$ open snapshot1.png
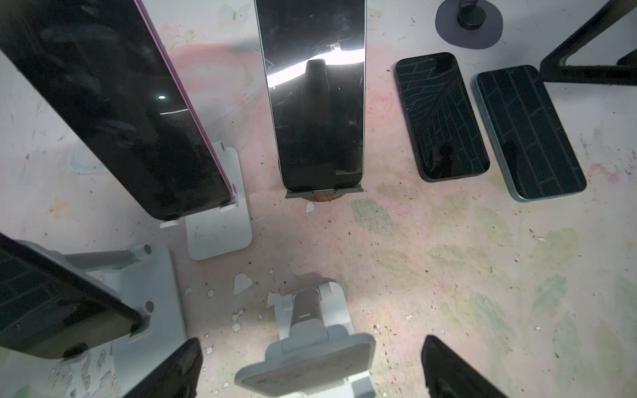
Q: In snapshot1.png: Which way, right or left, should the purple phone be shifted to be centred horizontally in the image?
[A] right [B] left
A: A
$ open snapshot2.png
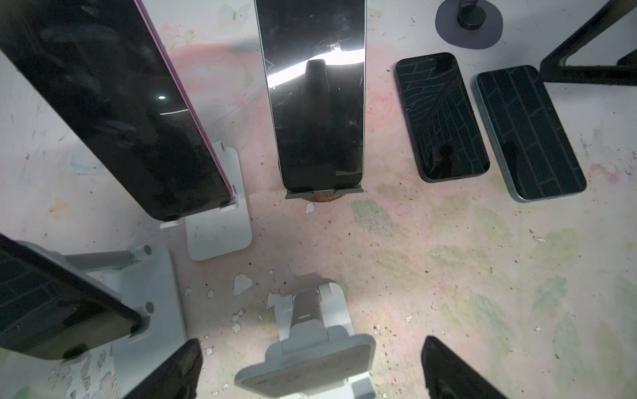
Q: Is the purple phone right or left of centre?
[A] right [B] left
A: B
